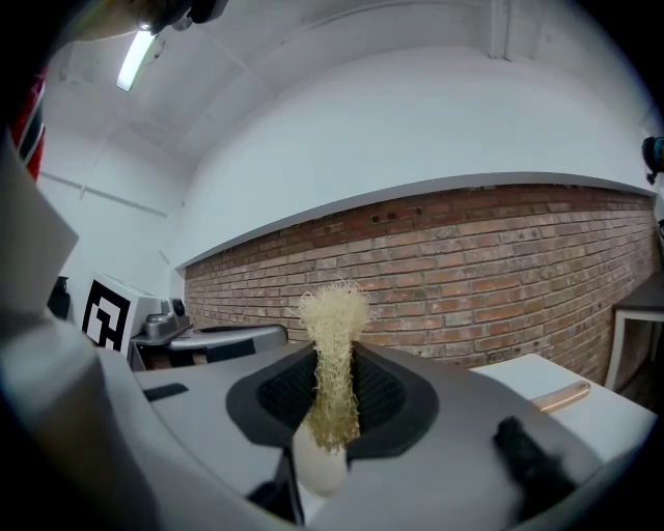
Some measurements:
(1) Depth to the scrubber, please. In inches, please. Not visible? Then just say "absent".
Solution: About 3.4 in.
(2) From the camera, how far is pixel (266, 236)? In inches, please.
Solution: About 38.3 in.
